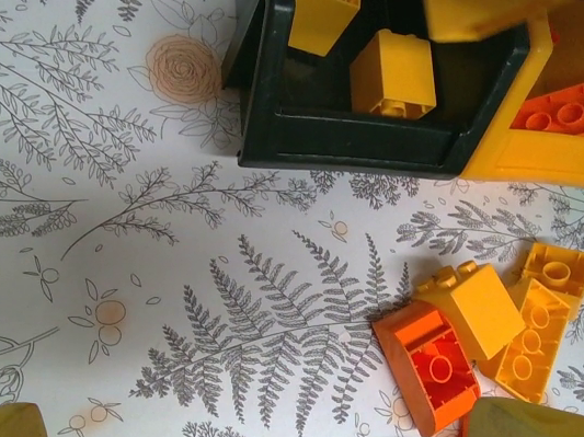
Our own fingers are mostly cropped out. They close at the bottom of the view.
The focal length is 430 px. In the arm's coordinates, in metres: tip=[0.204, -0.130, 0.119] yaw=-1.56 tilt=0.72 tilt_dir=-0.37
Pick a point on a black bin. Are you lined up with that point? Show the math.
Black bin: at (365, 136)
Spot straight below the gripper: (181, 385)
Gap right in the picture ≈ 0.076 m
Gap up in the picture ≈ 0.112 m
Picture right, in the arm's axes = (cos(yaw), sin(yaw)) = (cos(-1.56), sin(-1.56)) = (0.011, -1.000)
Picture up, in the arm's axes = (-sin(yaw), cos(yaw)) = (1.000, 0.011)
Move = gap right · picture right + gap up · picture up = 0.076 · (0.011, -1.000) + 0.112 · (1.000, 0.011) = (0.113, -0.075) m
Goal = tip + move = (0.204, -0.130) + (0.113, -0.075) = (0.317, -0.205) m
Length of the move = √(0.113² + (-0.075)²) = 0.136 m
Lined up (within 0.02 m)? 0.136 ≥ 0.02, so no
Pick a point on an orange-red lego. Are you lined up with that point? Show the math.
Orange-red lego: at (431, 367)
Spot straight below the gripper: (181, 385)
Gap right in the picture ≈ 0.119 m
Gap up in the picture ≈ 0.007 m
Picture right, in the arm's axes = (cos(yaw), sin(yaw)) = (cos(-1.56), sin(-1.56)) = (0.011, -1.000)
Picture up, in the arm's axes = (-sin(yaw), cos(yaw)) = (1.000, 0.011)
Move = gap right · picture right + gap up · picture up = 0.119 · (0.011, -1.000) + 0.007 · (1.000, 0.011) = (0.008, -0.119) m
Goal = tip + move = (0.204, -0.130) + (0.008, -0.119) = (0.212, -0.249) m
Length of the move = √(0.008² + (-0.119)²) = 0.119 m
Lined up (within 0.02 m)? 0.119 ≥ 0.02, so no
